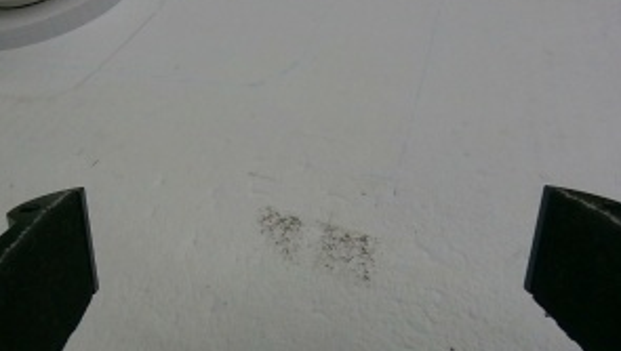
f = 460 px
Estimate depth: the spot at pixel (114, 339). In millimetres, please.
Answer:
159 millimetres.
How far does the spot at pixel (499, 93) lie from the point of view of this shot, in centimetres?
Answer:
24.1 centimetres.
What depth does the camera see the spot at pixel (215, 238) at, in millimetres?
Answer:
188 millimetres.
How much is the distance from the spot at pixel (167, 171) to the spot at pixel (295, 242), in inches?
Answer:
3.1 inches.
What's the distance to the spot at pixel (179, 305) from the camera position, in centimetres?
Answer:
16.8 centimetres.
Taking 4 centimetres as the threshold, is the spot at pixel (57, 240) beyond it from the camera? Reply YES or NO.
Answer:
YES.
